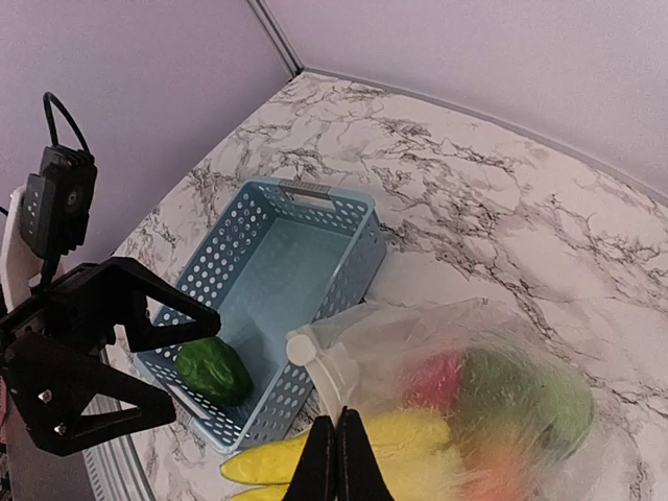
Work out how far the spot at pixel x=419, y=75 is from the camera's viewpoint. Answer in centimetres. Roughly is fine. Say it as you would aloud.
Fifty-five centimetres.
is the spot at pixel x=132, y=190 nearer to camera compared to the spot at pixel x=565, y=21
No.
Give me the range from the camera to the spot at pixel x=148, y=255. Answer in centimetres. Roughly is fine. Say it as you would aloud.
Sixty-five centimetres.
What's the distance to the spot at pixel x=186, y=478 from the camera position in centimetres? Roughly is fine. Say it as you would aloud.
Thirty-seven centimetres.
